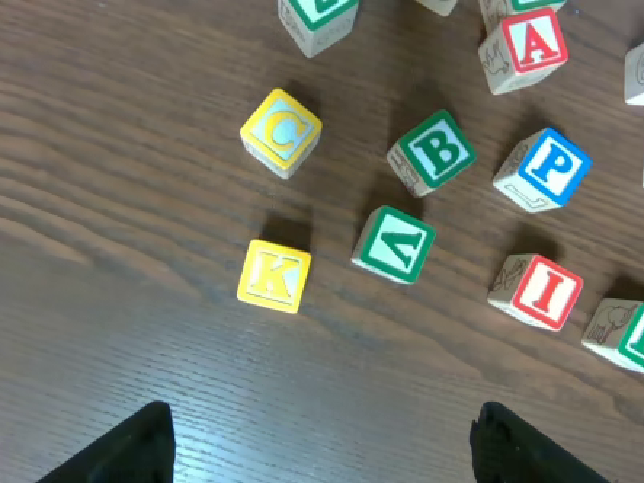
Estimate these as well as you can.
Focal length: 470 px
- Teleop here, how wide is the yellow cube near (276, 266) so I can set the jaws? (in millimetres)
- 30 millimetres.
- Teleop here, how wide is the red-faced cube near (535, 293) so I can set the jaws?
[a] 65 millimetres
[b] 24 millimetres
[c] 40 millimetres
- [c] 40 millimetres
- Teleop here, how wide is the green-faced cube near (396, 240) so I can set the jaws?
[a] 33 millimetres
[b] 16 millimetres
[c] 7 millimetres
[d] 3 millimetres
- [a] 33 millimetres
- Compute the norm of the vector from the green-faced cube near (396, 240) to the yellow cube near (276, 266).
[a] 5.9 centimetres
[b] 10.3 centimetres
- [a] 5.9 centimetres
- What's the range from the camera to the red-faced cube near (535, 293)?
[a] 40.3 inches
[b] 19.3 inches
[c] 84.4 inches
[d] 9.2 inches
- [d] 9.2 inches
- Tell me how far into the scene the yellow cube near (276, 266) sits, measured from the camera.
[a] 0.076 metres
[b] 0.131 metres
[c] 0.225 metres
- [c] 0.225 metres
